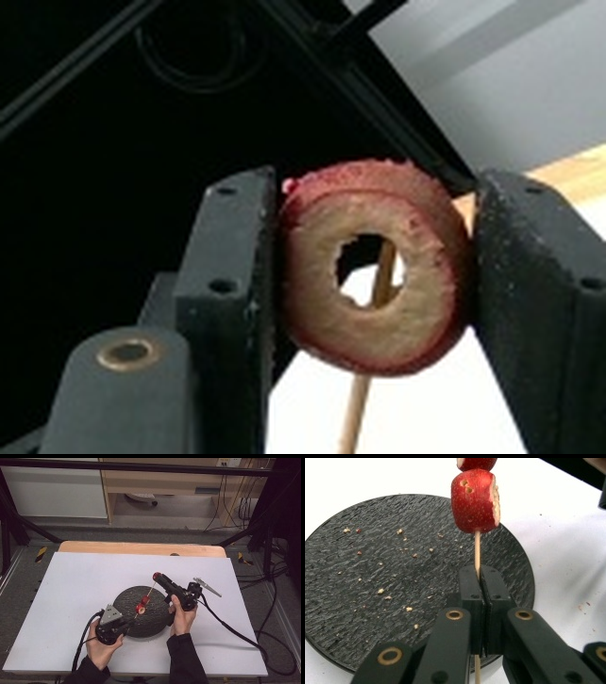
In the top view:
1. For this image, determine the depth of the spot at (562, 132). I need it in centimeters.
About 166.6 cm.
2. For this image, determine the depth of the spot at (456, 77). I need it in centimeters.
About 173.1 cm.
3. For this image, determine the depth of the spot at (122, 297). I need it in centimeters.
About 140.4 cm.
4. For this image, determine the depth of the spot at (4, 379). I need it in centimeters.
About 128.3 cm.
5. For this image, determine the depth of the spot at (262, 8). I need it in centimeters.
About 148.2 cm.
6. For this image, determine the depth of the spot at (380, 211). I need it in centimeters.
About 8.3 cm.
